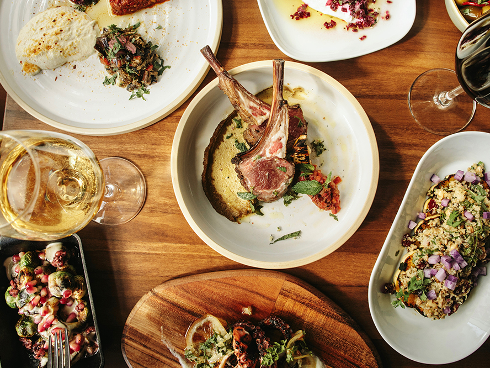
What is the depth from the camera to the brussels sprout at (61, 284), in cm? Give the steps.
Opposite edges: (60, 270), (60, 297)
Actual size across the view ≈ 3.0 cm
Apparent size = 297 - 270 = 27 px
Focal length ≈ 550 px
Distance = focal length * actual size / apparent size = 550 * 3.0 / 27 = 61.1 cm
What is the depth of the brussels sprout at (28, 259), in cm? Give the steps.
Opposite edges: (19, 262), (40, 262)
Actual size across the view ≈ 2.4 cm
Apparent size = 40 - 19 = 21 px
Distance = focal length * actual size / apparent size = 550 * 2.4 / 21 = 62.9 cm
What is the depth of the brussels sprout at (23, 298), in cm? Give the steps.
Opposite edges: (17, 306), (32, 294)
Actual size across the view ≈ 2.2 cm
Apparent size = sqrt((32 - 17)^2 + (306 - 294)^2) = 19 px
Distance = focal length * actual size / apparent size = 550 * 2.2 / 19 = 63.7 cm
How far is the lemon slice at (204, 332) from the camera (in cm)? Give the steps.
Opposite edges: (185, 338), (226, 321)
Actual size across the view ≈ 5.1 cm
Apparent size = sqrt((226 - 185)^2 + (338 - 321)^2) = 44 px
Distance = focal length * actual size / apparent size = 550 * 5.1 / 44 = 63.8 cm
